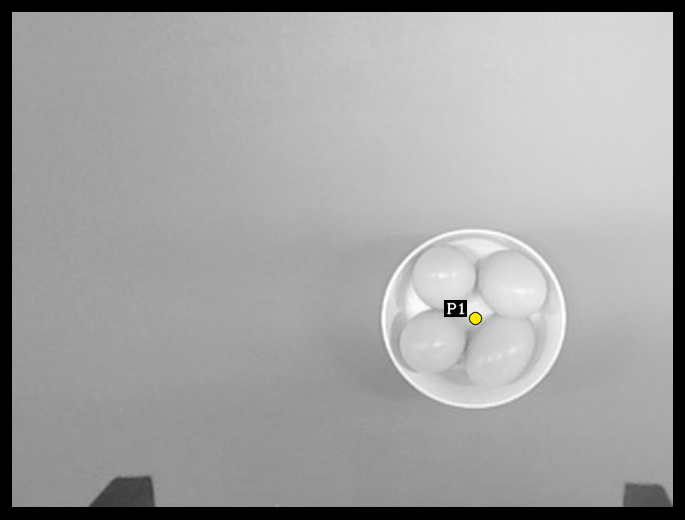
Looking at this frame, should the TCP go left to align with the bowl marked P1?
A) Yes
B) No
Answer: B)
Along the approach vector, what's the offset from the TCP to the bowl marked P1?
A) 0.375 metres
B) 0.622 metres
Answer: A)
